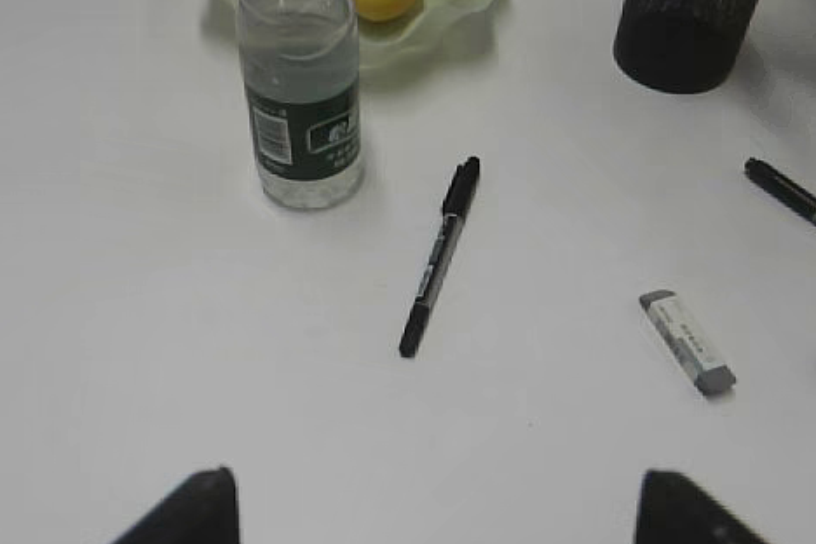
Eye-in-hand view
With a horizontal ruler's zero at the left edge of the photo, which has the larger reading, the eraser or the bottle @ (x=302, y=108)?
the eraser
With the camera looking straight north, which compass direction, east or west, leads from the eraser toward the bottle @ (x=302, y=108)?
west
